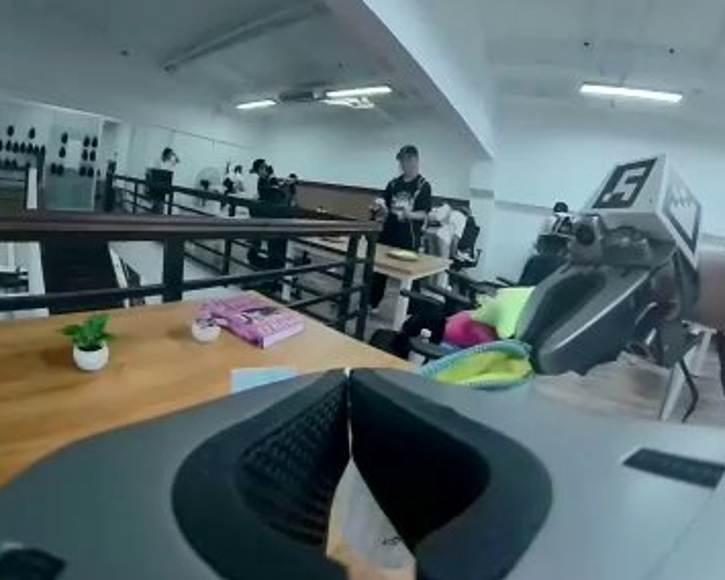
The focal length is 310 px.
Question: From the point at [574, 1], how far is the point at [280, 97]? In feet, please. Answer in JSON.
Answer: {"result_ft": 15.5}

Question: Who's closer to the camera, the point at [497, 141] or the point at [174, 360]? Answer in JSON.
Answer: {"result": "point at [174, 360]"}

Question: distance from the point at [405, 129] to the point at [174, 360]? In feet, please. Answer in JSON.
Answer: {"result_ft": 18.3}

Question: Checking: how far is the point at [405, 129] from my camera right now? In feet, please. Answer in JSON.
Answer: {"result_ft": 16.7}

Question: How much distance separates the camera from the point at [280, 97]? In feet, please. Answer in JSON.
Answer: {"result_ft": 15.5}

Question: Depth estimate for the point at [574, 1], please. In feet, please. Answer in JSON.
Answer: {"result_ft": 6.1}

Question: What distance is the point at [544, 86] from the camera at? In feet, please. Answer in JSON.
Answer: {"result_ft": 11.7}

